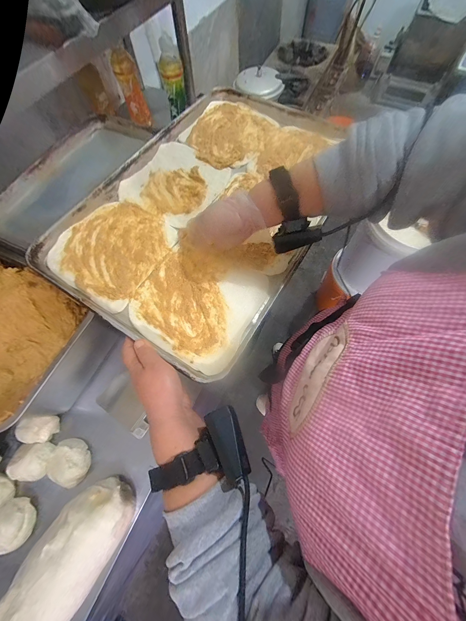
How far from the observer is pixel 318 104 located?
1.760 metres

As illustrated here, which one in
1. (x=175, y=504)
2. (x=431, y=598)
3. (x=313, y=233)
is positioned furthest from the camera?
(x=313, y=233)

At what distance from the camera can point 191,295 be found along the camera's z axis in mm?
380

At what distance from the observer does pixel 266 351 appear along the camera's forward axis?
51.47 inches

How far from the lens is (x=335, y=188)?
28.2 cm

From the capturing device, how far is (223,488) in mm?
237

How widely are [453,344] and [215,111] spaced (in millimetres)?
681

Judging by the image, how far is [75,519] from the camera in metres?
0.362

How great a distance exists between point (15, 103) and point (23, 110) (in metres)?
0.021

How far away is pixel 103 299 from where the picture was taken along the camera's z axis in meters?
0.382

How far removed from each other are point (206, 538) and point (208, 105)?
0.798 meters

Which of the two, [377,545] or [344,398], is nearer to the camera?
[377,545]

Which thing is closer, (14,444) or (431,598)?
(431,598)

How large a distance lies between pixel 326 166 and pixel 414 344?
225mm

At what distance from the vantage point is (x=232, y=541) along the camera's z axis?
21.1cm

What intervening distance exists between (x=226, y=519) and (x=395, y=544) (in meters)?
0.145

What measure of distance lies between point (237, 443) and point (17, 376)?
1.385ft

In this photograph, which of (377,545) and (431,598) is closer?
(431,598)

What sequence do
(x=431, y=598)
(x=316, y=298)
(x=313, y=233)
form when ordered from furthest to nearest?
(x=316, y=298) → (x=313, y=233) → (x=431, y=598)

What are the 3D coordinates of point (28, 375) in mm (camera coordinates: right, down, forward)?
(-366, 116, 418)

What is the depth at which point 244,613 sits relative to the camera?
0.183m

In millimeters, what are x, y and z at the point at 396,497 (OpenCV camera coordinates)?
(99, 113, 142)

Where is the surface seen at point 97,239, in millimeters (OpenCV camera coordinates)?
(-249, -130, 428)
